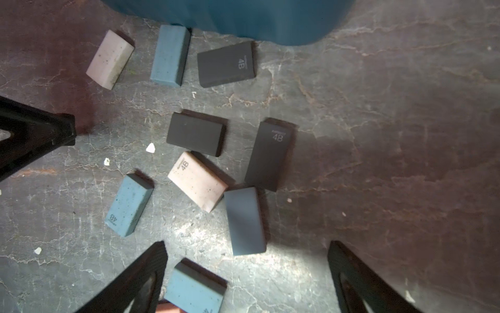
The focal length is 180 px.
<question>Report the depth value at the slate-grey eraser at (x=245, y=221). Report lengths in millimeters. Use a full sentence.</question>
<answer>The camera is separated from the slate-grey eraser at (x=245, y=221) by 130 mm.</answer>
